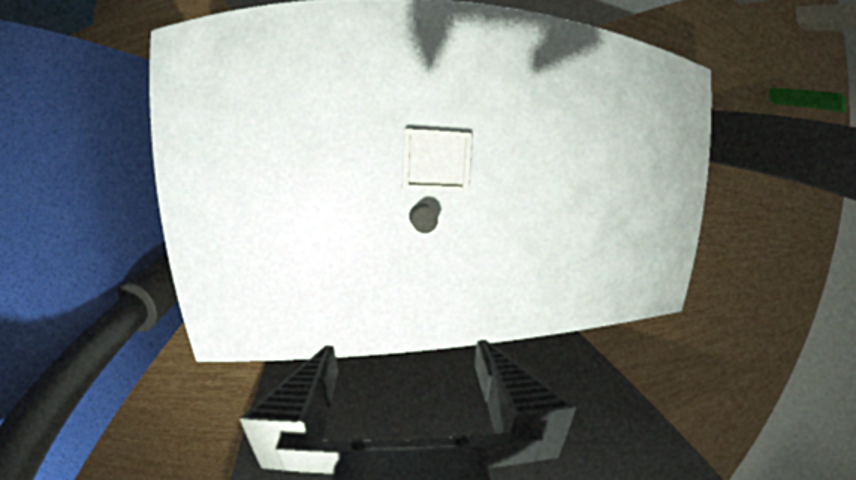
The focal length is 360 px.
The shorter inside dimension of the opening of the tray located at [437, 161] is 7.1 centimetres.
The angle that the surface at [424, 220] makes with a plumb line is 90 degrees.
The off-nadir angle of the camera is 19 degrees.
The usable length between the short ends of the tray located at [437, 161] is 8.0 centimetres.
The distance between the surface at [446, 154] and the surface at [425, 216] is 9.3 centimetres.
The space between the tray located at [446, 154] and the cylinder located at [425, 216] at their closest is 2.1 centimetres.
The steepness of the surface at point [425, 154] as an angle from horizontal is 0 degrees.
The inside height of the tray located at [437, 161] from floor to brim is 1.1 centimetres.
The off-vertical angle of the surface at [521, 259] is 90 degrees.
